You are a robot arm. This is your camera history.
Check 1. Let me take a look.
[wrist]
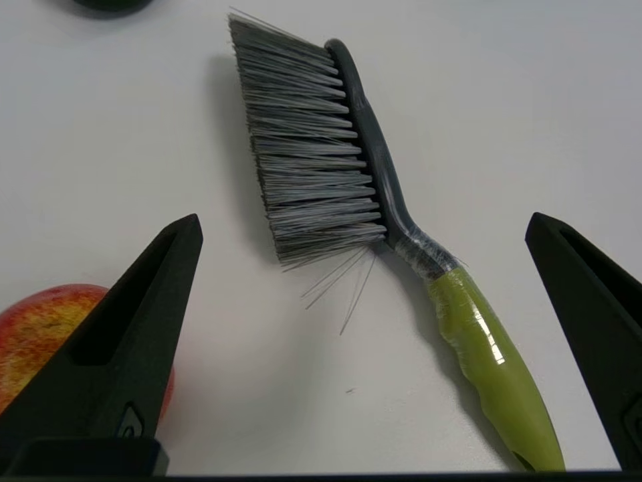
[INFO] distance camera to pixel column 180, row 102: 29.3cm
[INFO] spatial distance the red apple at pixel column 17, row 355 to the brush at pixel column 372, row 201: 17.3cm
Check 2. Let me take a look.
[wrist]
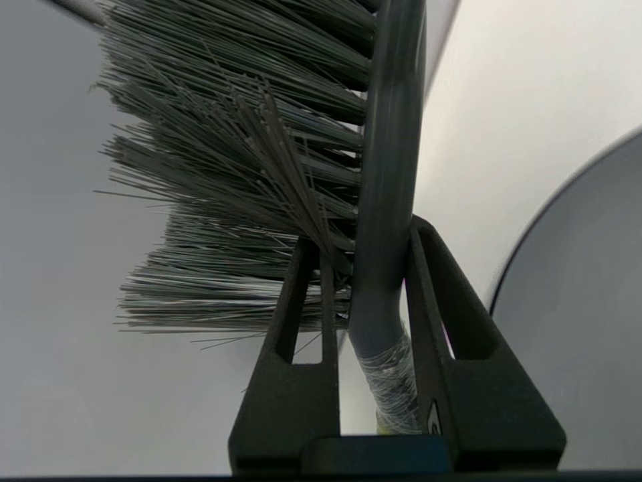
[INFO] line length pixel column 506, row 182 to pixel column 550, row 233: 5.3cm
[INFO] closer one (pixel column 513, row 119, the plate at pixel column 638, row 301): the plate at pixel column 638, row 301
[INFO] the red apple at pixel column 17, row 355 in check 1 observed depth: 16.0cm
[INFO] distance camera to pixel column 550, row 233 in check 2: 19.8cm
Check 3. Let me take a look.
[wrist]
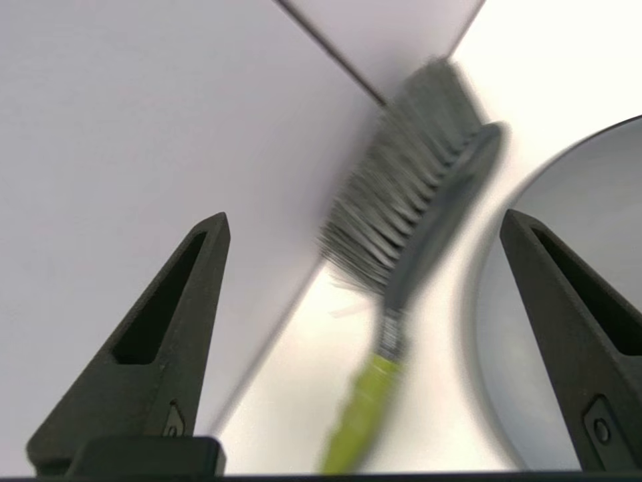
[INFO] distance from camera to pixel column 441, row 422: 27.7cm
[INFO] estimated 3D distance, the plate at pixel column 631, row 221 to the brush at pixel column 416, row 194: 13.6cm
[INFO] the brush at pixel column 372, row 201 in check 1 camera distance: 24.0cm
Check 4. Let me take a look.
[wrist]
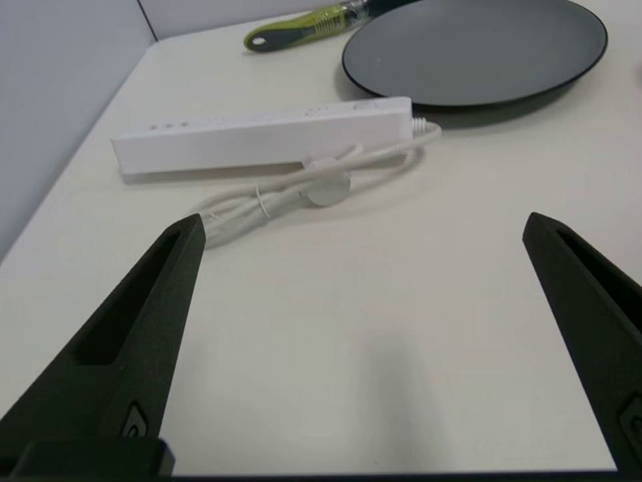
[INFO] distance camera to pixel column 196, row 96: 46.2cm
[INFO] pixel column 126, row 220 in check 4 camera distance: 33.7cm
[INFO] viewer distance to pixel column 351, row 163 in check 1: 24.2cm
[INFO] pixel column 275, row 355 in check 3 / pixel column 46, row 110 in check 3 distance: 23.7cm
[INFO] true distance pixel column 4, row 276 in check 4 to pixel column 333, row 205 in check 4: 24.6cm
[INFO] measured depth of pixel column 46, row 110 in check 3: 24.8cm
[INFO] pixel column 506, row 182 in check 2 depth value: 24.1cm
